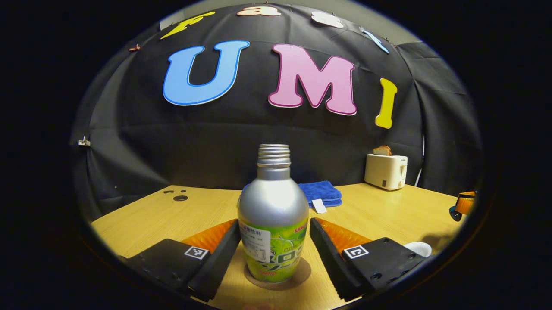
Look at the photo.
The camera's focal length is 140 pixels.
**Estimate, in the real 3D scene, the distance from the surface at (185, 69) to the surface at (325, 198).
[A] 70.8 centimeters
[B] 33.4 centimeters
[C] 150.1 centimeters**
[A]

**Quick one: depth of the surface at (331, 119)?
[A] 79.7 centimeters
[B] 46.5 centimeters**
[B]

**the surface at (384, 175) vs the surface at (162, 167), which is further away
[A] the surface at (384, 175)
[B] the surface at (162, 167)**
[A]

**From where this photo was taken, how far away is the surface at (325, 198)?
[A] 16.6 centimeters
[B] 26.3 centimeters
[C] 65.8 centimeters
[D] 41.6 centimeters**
[D]

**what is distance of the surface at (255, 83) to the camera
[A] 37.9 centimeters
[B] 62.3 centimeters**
[A]

